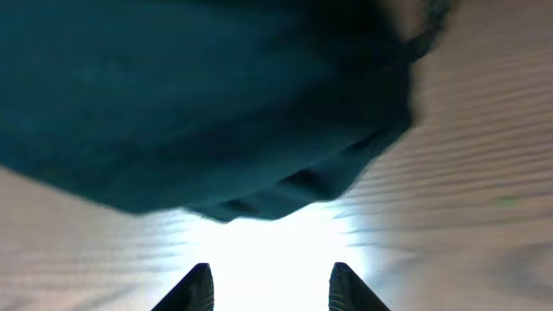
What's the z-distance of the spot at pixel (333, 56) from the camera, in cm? 18.7cm.
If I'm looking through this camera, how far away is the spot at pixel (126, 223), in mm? 230mm.
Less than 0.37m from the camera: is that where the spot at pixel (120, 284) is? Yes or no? Yes.
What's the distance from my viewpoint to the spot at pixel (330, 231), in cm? 22.0cm.
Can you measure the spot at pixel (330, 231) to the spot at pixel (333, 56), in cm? 10.5cm.
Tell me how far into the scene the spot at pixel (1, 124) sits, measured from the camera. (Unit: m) 0.210m.
